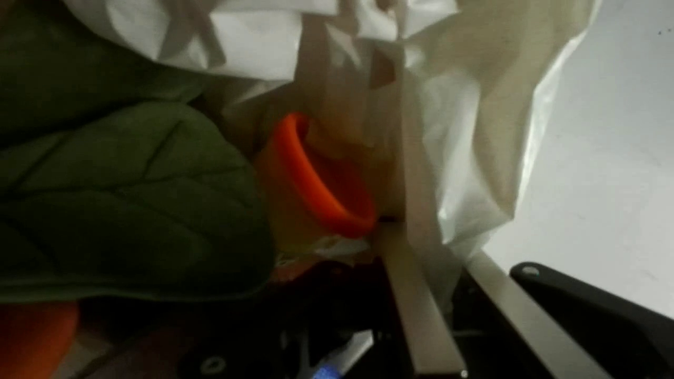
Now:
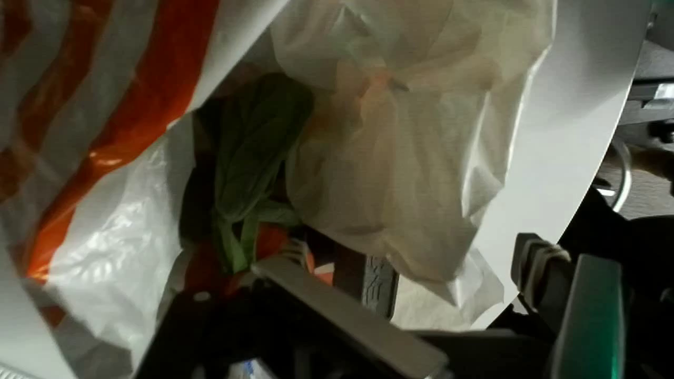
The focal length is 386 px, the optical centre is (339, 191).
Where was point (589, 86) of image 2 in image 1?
out of view
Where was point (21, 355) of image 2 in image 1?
out of view
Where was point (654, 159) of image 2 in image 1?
out of view
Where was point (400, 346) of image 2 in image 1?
on the gripper
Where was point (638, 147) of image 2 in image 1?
out of view
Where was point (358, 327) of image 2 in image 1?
on the gripper
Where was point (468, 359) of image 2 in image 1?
on the gripper
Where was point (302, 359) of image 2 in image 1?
on the gripper
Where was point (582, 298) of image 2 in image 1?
on the gripper
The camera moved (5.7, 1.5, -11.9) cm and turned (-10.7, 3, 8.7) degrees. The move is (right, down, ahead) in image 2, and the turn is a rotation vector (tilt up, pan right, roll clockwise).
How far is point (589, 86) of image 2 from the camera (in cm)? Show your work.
In image 1: out of view, so can't triangulate
Depth by eye ≈ 27.6 cm
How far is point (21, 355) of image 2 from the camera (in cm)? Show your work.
In image 1: out of view, so can't triangulate
Depth by eye ≈ 39.7 cm
